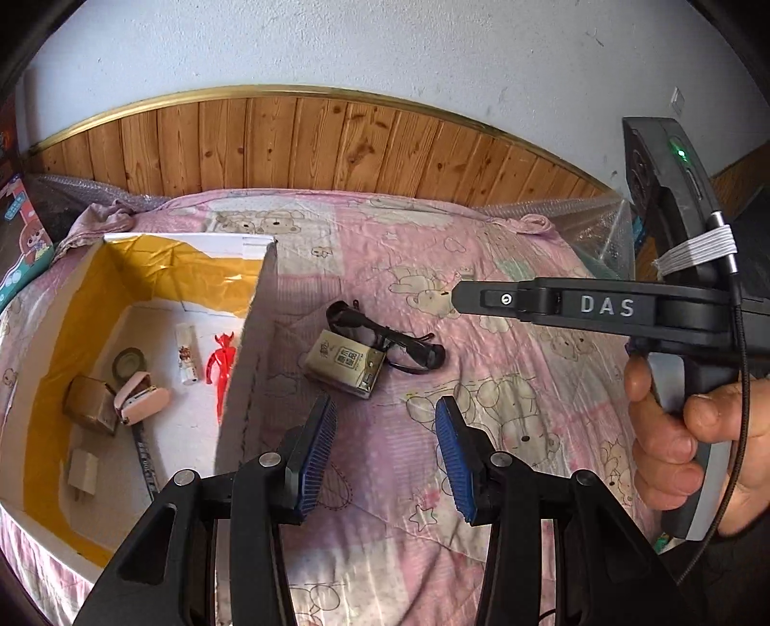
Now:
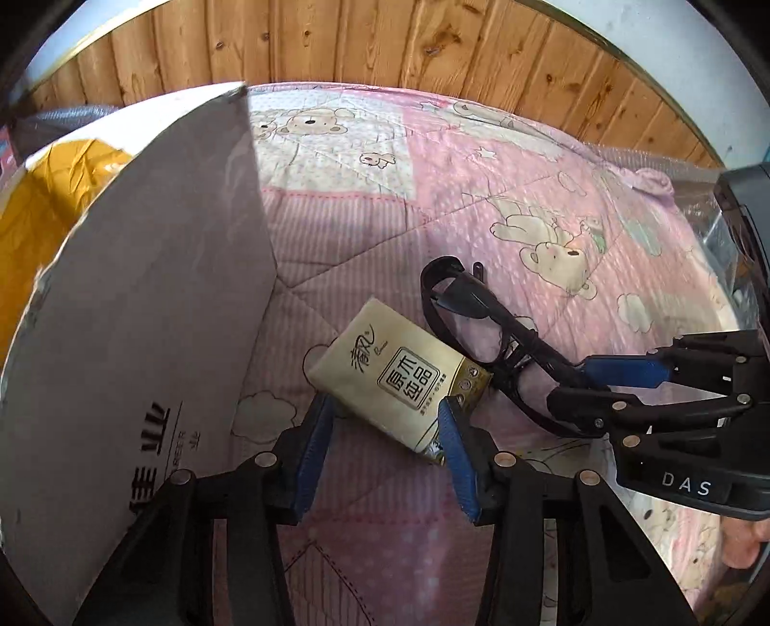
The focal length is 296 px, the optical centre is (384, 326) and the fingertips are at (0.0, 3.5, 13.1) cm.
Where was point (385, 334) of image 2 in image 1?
[333, 342]
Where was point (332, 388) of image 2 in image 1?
[312, 367]
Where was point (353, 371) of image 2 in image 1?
[322, 358]
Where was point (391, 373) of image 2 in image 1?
[339, 356]
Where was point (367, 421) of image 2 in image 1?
[330, 377]
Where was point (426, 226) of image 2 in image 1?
[351, 290]
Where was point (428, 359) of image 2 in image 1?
[354, 349]
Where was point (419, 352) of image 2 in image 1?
[350, 347]
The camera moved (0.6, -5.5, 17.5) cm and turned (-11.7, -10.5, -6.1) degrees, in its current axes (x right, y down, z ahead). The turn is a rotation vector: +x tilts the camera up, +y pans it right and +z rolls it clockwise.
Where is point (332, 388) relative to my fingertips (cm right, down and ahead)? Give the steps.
In image 1: (312, 367)
Lens distortion: small
With the camera's turn undone = (312, 367) rotated by (11.7, 10.5, 6.1) degrees = (367, 301)
Parallax in y = 301 − 388 = -87 px
Pixels from centre = 301 − 326 = -25 px
Depth = (focal length × move down − pixels from centre × move ahead) / parallax = (296 × (-5.5) − (-25) × 17.5) / (-87) = (-1628 − (-437.5)) / (-87) = -1190.5 / (-87) = 13.7 cm
Right of the camera = (x − centre x) × depth / focal length = (332 − 384) × 13.7 / 296 = -2.4 cm
Down from the camera = (y − centre y) × depth / focal length = (388 − 326) × 13.7 / 296 = 2.9 cm
From the fingertips = (right, down, depth) − fingertips = (-2.4, 2.9, 13.7) − (0.0, 3.5, 13.1) = (-2.4, -0.6, 0.6) cm
If I closed now, would that point be between the fingertips? maybe
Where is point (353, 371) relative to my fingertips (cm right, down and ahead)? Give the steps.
In image 1: (322, 358)
Lens distortion: small
With the camera's turn undone = (322, 358) rotated by (11.7, 10.5, 6.1) degrees = (377, 293)
Parallax in y = 293 − 371 = -78 px
Pixels from centre = 293 − 326 = -33 px
Depth = (focal length × move down − pixels from centre × move ahead) / parallax = (296 × (-5.5) − (-33) × 17.5) / (-78) = (-1628 − (-577.5)) / (-78) = -1050.5 / (-78) = 13.5 cm
Right of the camera = (x − centre x) × depth / focal length = (353 − 384) × 13.5 / 296 = -1.4 cm
Down from the camera = (y − centre y) × depth / focal length = (371 − 326) × 13.5 / 296 = 2.1 cm
From the fingertips = (right, down, depth) − fingertips = (-1.4, 2.1, 13.5) − (0.0, 3.5, 13.1) = (-1.4, -1.4, 0.4) cm
If I closed now, would that point be between the fingertips? maybe
